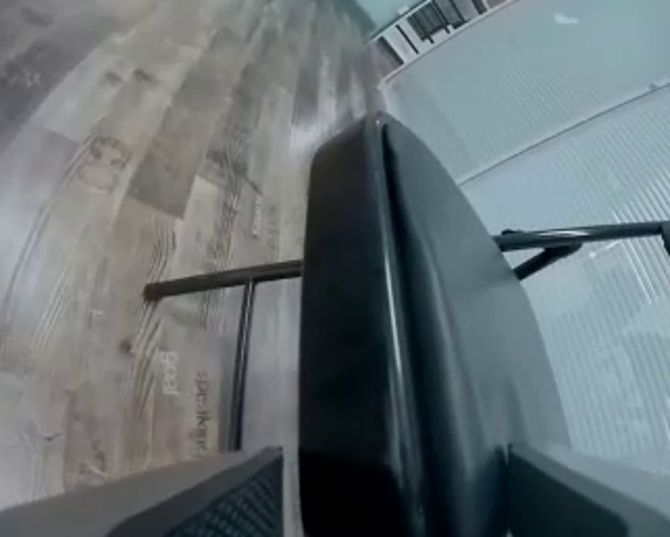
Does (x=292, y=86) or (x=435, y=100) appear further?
(x=435, y=100)

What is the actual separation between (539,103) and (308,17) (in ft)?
3.76

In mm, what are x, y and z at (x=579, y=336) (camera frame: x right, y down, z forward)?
(647, 173, 662)

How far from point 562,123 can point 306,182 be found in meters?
0.90

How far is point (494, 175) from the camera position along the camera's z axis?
1.03 meters

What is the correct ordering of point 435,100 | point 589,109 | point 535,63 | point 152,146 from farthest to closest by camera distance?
point 435,100 > point 535,63 > point 589,109 > point 152,146

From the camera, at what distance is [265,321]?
20.84 inches

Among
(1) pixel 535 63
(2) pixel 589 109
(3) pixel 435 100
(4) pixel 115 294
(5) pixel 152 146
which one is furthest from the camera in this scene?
(3) pixel 435 100

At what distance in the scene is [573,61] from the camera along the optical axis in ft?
2.95

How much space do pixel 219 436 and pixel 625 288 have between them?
0.96 metres

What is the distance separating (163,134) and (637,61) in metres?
1.45

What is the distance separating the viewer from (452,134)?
1238mm

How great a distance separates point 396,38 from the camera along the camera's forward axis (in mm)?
2261

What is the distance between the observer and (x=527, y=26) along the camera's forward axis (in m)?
1.12

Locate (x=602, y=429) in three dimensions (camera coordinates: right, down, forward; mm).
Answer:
(656, 401, 540)

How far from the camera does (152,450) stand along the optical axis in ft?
1.05

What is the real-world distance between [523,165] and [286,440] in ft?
3.57

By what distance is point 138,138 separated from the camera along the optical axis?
48.1 centimetres

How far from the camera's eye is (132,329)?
14.54 inches

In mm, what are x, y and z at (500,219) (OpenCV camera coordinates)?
(548, -176, 955)

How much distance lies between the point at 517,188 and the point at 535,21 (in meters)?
0.96

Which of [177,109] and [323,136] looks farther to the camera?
[323,136]

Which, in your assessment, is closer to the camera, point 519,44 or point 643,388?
point 643,388
